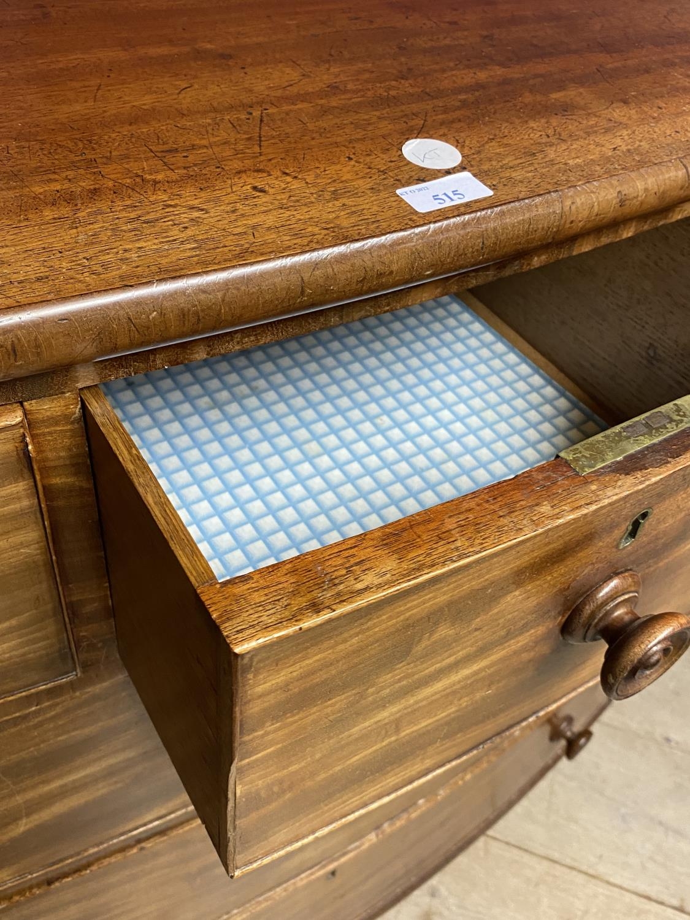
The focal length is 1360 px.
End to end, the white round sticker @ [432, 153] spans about 3.4 centimeters.
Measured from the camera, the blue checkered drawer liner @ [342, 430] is 80.4 centimeters away.
